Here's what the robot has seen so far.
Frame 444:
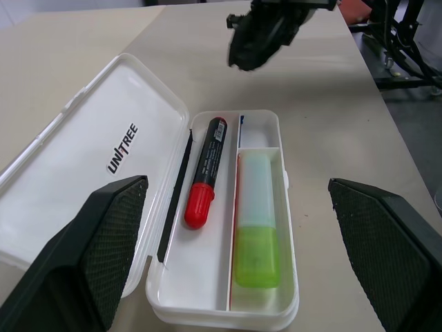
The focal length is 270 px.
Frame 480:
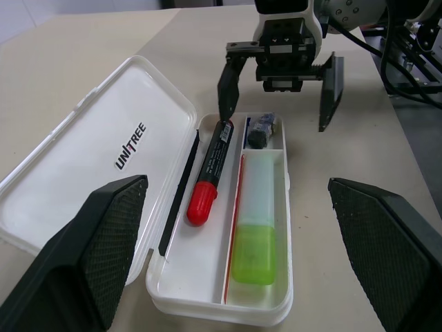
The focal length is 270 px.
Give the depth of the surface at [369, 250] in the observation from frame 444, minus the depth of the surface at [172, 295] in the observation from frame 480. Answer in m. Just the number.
-0.098

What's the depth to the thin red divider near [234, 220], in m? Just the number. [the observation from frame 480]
0.201

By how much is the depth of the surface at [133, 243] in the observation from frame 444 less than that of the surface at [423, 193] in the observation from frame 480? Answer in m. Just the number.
0.127

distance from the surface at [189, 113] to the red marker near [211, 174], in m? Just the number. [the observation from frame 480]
0.101

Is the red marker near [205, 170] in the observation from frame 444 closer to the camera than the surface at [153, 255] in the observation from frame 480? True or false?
False

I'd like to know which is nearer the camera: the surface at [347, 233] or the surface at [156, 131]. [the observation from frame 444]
surface at [347, 233]

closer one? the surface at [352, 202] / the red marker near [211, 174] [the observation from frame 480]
surface at [352, 202]

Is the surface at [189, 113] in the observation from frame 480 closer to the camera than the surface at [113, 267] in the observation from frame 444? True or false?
False

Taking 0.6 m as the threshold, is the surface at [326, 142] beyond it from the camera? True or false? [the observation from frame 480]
False

